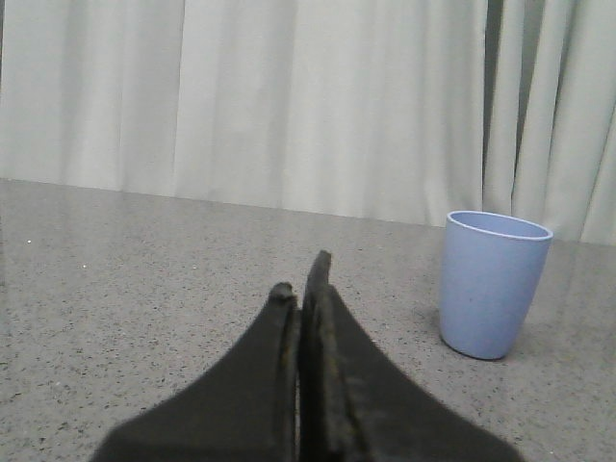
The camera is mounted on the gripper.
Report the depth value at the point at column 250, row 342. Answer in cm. Roughly 8.4 centimeters
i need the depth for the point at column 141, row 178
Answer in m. Roughly 0.785 meters
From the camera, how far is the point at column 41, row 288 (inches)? Roughly 16.3 inches
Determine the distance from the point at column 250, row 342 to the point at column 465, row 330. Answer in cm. Roughly 32.6 centimeters
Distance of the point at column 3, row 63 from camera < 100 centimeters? Yes
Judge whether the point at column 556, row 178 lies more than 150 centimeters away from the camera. No
